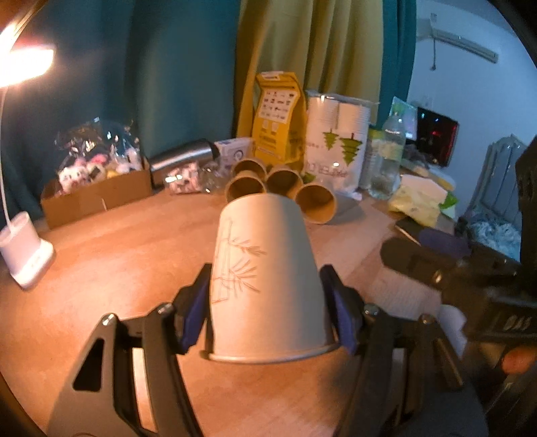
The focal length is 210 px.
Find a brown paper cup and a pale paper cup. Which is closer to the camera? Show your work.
Brown paper cup: pixel (247, 182), depth ≈ 36.0 cm
Pale paper cup: pixel (269, 314), depth ≈ 7.1 cm
Depths: 7.1 < 36.0
Answer: pale paper cup
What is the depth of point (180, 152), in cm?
42.1
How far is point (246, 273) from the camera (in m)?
0.083
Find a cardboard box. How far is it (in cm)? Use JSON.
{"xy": [101, 196], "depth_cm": 30.3}
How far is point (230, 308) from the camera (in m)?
0.075
